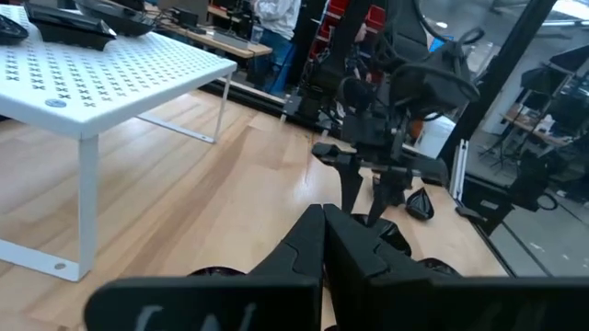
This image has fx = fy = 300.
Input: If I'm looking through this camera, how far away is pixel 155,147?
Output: 44.4cm
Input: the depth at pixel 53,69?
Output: 22.1cm
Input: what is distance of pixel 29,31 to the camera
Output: 27.2cm
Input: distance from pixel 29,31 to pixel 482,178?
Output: 95.6cm
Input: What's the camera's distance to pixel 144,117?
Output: 51.4cm
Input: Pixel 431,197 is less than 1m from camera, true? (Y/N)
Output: Y
